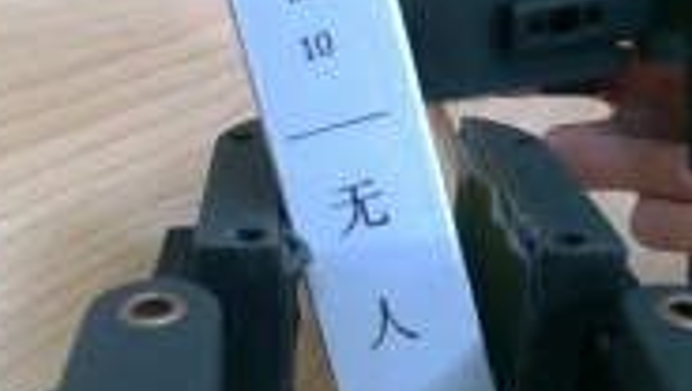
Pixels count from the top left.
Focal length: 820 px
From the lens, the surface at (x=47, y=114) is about 234mm away.
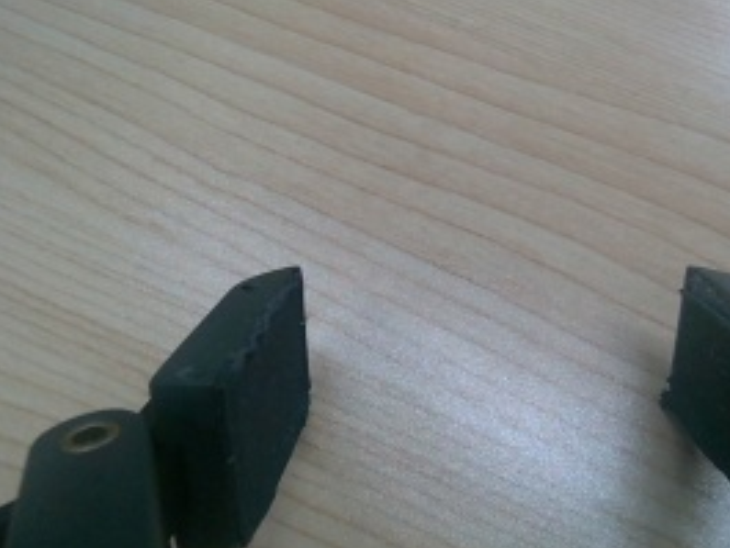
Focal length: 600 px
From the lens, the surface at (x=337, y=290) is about 117mm away.
